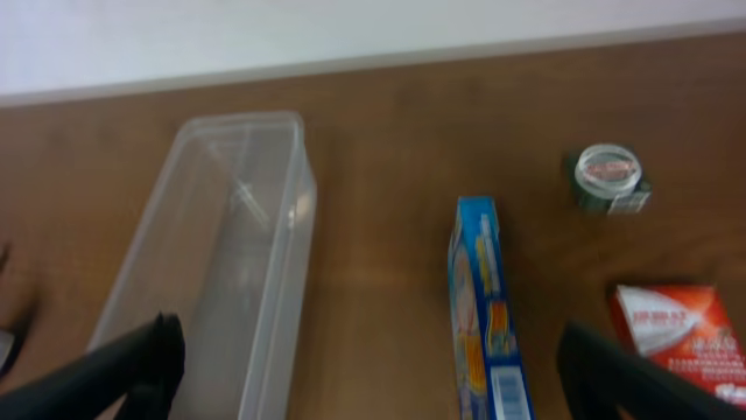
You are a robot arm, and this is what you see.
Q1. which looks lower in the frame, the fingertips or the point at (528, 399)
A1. the point at (528, 399)

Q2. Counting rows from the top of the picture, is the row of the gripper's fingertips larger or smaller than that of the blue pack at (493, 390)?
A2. smaller

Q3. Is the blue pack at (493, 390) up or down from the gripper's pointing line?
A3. down

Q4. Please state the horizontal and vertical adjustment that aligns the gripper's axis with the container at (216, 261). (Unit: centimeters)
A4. 16.7 cm left; 15.0 cm down

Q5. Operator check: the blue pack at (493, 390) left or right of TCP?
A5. right

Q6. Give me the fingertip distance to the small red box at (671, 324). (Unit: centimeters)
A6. ~29.9 cm

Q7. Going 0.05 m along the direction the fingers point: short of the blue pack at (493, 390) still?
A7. yep

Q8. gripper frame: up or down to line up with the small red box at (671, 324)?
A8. down

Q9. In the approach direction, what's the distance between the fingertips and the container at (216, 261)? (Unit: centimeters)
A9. ~27.3 cm

